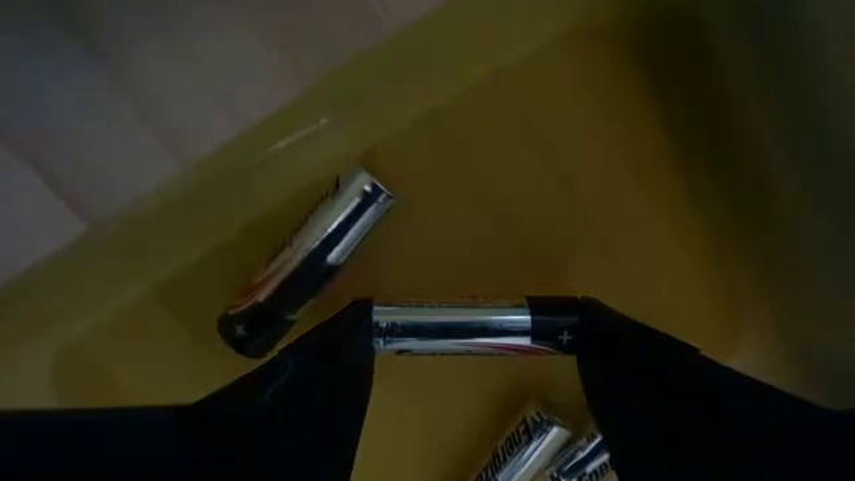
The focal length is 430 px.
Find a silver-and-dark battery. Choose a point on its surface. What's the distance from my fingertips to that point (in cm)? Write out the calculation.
Where the fingertips would meet: pixel (473, 315), depth: about 10.9 cm
Silver-and-dark battery: pixel (259, 318), depth: about 9.3 cm
Forward = object depth - fingertip depth = 9.3 - 10.9 = -1.6 cm
Right of the fingertips: about -4.8 cm
Down from the fingertips: about -0.2 cm
Straight-line distance = sqrt(forward^2 + right^2 + down^2) = sqrt((-1.6)^2 + (-4.8)^2 + (-0.2)^2) = 5.1 cm
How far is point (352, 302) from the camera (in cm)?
10.1
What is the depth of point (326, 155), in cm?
10.2
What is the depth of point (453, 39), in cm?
9.8
